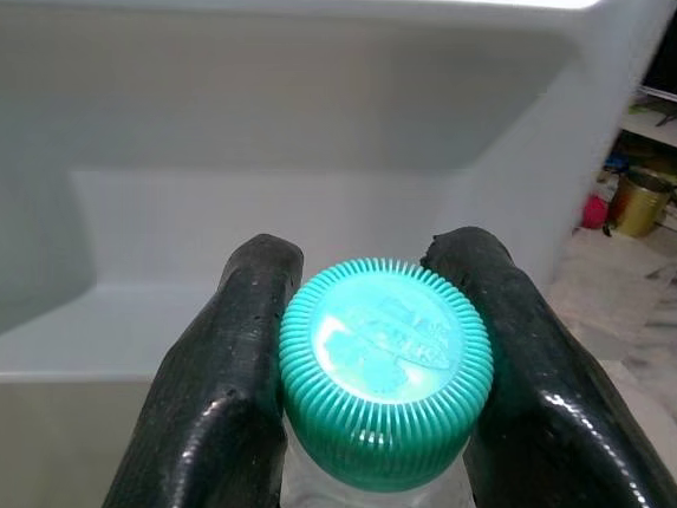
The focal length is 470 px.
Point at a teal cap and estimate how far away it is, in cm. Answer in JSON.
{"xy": [385, 351], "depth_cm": 6.6}
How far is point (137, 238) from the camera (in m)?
0.284
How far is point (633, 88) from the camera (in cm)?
16.4
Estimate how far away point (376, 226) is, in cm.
28.5
